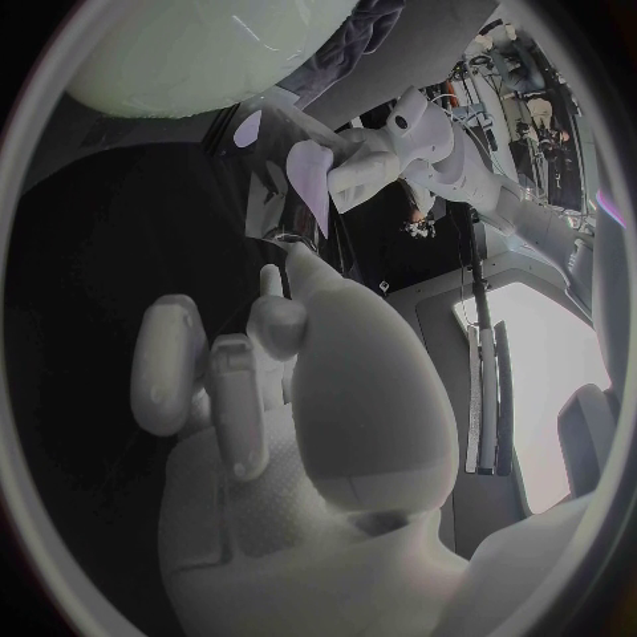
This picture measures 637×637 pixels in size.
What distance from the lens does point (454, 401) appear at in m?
1.15

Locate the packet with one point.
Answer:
[312,181]
